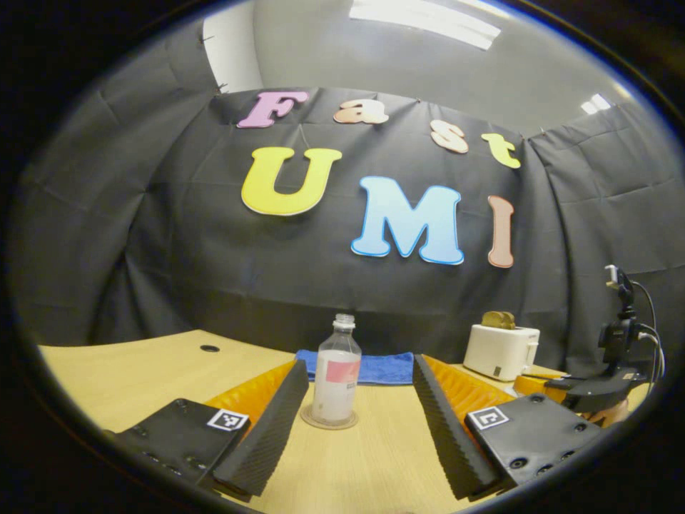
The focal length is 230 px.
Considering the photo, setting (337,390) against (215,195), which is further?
(215,195)

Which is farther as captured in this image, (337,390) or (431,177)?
(431,177)

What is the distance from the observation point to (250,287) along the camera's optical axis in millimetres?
652

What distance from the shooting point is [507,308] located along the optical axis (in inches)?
25.12

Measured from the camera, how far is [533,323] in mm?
591

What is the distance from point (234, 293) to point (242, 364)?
0.264 metres

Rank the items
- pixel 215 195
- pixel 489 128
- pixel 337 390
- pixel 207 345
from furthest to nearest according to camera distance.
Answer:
pixel 489 128
pixel 215 195
pixel 207 345
pixel 337 390

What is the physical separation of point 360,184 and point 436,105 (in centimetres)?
76.1

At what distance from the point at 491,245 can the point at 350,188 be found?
54.3 cm

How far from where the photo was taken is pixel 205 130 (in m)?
0.768

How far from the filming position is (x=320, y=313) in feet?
2.091

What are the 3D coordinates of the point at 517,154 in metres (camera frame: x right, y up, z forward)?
(0.880, 0.606, 0.789)

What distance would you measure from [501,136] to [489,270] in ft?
2.815

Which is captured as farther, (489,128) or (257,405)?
(489,128)

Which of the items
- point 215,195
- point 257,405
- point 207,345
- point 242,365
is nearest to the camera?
point 257,405

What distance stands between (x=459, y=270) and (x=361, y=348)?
41.3 centimetres

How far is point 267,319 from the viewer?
64.1cm

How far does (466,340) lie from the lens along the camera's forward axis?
0.618 metres

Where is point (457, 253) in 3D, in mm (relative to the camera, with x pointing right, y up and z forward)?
(364, 13, 660)

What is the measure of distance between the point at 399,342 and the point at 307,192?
61.0cm

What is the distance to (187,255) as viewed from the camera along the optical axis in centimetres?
66.3

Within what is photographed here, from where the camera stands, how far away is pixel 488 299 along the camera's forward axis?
25.53 inches

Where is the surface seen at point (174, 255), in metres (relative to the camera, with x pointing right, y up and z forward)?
(-0.607, 0.008, 0.658)
